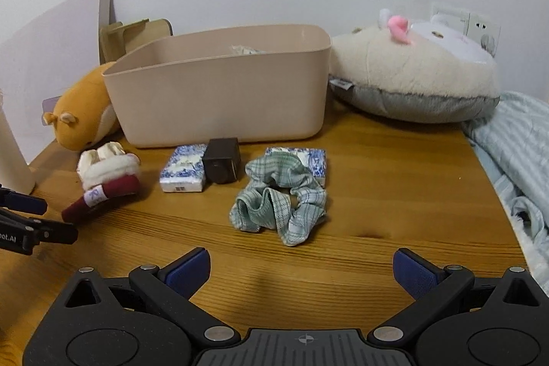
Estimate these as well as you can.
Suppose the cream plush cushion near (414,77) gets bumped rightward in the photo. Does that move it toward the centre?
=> no
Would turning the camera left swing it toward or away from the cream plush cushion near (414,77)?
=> away from
